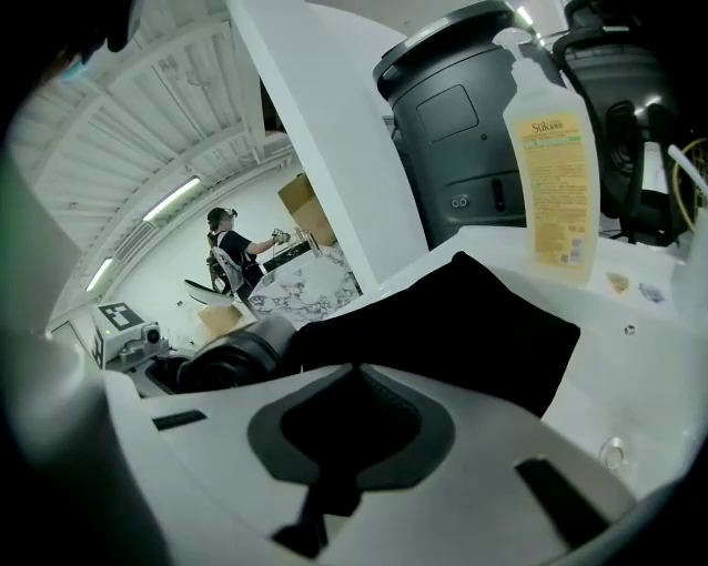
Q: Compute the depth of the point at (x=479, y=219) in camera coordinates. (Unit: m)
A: 0.405 m
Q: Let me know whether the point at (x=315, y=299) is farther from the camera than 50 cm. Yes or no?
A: Yes
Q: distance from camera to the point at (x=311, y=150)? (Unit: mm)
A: 396 mm
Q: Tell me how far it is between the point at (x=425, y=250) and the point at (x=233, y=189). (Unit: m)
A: 4.011 m
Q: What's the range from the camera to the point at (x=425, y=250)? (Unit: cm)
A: 57.2 cm
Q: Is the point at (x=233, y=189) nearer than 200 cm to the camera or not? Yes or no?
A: No
